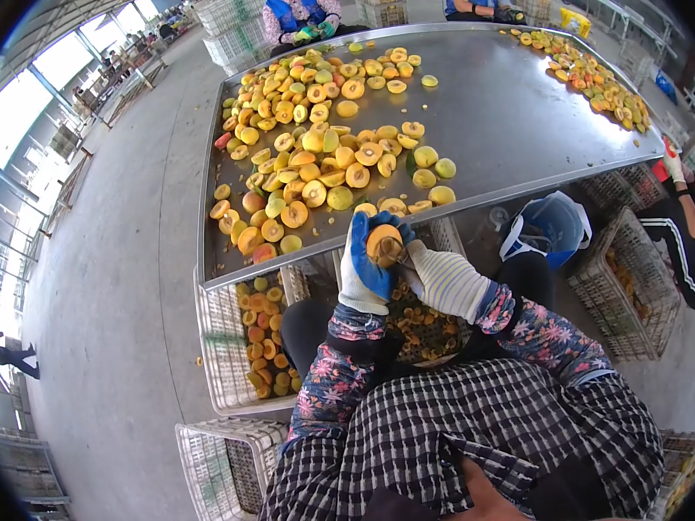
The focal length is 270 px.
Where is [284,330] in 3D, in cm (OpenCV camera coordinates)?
(-13.1, 14.4, 53.4)

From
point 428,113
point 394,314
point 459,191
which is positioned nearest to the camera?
point 459,191

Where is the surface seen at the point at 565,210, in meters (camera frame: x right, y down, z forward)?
(0.757, -0.178, 0.691)

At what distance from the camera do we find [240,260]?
679 mm

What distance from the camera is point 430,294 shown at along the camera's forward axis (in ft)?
1.185

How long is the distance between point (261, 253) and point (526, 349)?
585 millimetres

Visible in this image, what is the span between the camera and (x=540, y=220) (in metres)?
0.862

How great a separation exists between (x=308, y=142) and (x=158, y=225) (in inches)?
58.53

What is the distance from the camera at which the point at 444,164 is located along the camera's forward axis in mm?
621

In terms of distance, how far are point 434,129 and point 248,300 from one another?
0.928 m

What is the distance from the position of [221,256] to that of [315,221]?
289 millimetres

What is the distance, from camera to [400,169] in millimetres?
681

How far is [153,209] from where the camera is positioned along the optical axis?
1574mm

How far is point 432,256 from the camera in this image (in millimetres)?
367

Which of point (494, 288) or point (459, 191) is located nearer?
point (494, 288)

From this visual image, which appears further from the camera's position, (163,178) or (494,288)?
(163,178)

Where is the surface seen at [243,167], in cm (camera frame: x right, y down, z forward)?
(-35.0, -31.4, 82.0)

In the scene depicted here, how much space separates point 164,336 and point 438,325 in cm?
134.5

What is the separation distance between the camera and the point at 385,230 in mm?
392

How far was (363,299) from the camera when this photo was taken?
35.3 cm

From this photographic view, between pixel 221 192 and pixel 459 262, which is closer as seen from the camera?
pixel 459 262

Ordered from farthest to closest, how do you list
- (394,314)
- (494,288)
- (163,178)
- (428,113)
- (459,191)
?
(163,178), (394,314), (428,113), (459,191), (494,288)

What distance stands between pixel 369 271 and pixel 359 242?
4.2 cm
